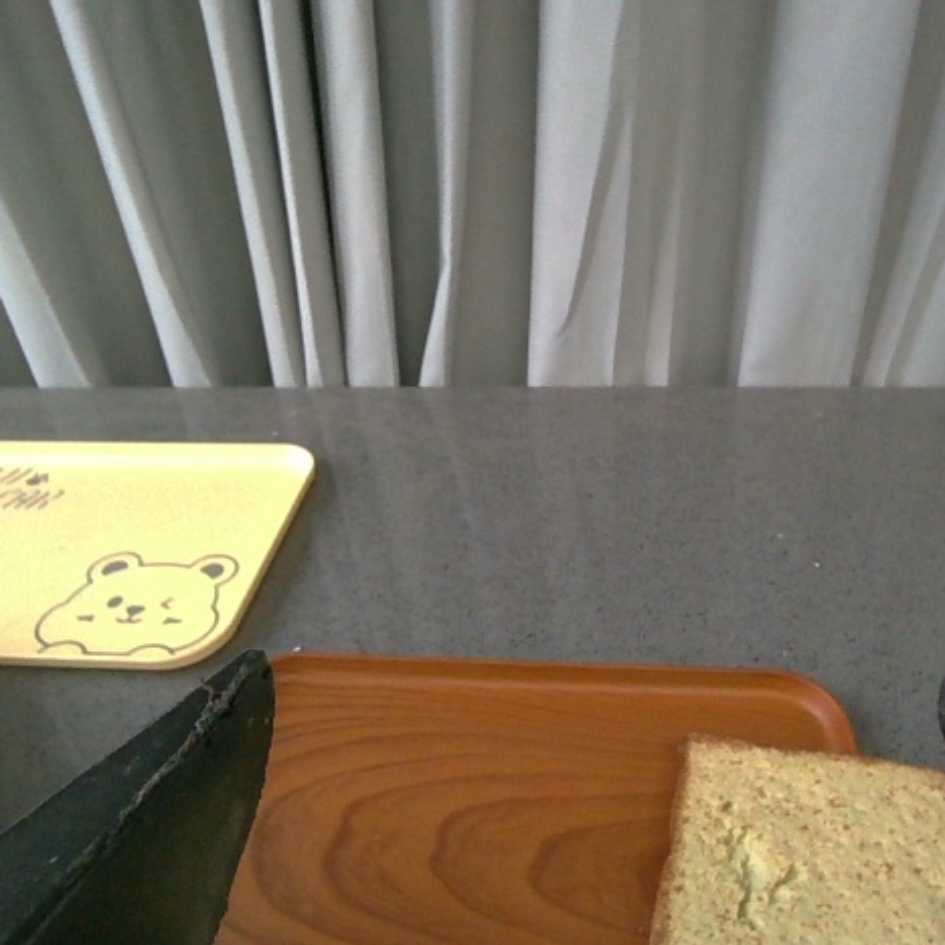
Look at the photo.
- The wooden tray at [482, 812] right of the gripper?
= no
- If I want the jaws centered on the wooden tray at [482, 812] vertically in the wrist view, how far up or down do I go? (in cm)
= down by 22.8
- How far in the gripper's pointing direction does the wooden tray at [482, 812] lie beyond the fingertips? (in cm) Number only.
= 16.0
